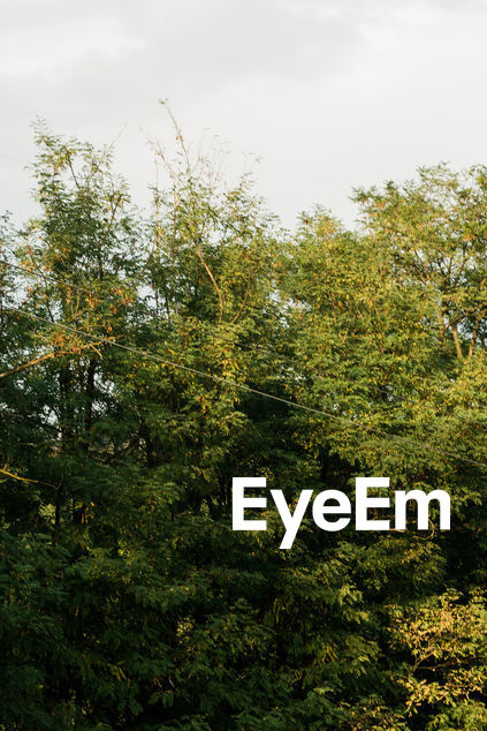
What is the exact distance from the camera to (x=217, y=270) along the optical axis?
24.5 metres

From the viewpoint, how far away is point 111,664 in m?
19.0

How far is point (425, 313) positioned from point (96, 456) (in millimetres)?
8728

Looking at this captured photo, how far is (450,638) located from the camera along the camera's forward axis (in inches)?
855

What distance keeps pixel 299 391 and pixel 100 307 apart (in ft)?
13.9

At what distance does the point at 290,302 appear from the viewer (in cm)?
2744

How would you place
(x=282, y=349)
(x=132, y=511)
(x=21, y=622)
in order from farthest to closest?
(x=282, y=349), (x=132, y=511), (x=21, y=622)

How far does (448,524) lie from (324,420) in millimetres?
3047

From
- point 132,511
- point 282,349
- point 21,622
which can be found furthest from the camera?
point 282,349

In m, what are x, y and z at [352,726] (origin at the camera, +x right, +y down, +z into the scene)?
(1.88, 6.25, 20.68)

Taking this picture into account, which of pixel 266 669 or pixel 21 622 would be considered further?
pixel 266 669

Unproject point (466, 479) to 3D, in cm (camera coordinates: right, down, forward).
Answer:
(433, 218, 2345)

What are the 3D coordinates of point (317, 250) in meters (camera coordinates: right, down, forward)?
(1.67, -2.55, 27.91)

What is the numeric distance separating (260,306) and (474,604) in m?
7.14

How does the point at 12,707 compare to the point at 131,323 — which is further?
the point at 131,323

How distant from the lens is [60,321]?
20.4 m

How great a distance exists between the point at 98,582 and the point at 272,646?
4.08 meters

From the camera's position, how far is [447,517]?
22.7 m

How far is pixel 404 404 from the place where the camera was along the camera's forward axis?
23304 mm

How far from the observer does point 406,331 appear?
25.2m

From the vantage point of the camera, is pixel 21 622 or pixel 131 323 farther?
pixel 131 323

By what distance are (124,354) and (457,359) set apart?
8.17 meters

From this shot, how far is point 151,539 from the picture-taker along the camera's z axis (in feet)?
65.2
